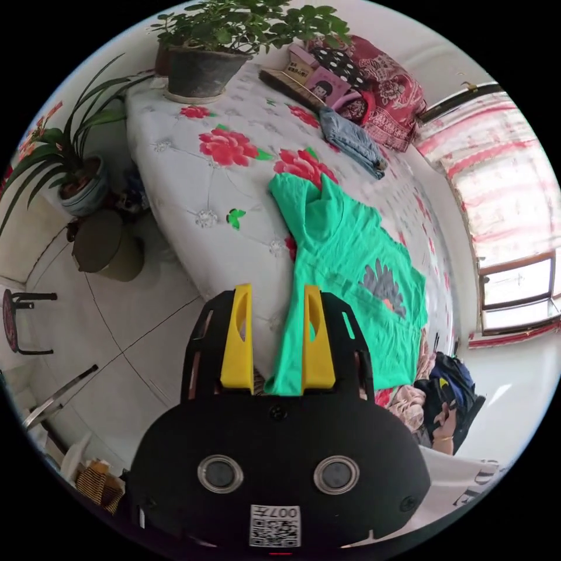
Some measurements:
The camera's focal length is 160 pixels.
Of point <408, 265> and point <191, 153>, the more distant from the viewpoint is point <408, 265>.
As far as I can tell, point <149, 370> is seventy-eight centimetres from the camera.
In camera coordinates, point <313, 143> has a depth of forty-three centimetres.
The camera sees point <169, 284> at a depth of ninety-five centimetres.
In this image, the depth of point <228, 225> is roughly twenty-six centimetres.
Measured in 3D, the distance from point <223, 236> to point <408, 265> is seventy-two centimetres.
The distance between the camera and point <223, 236> comes out to twenty-five centimetres.
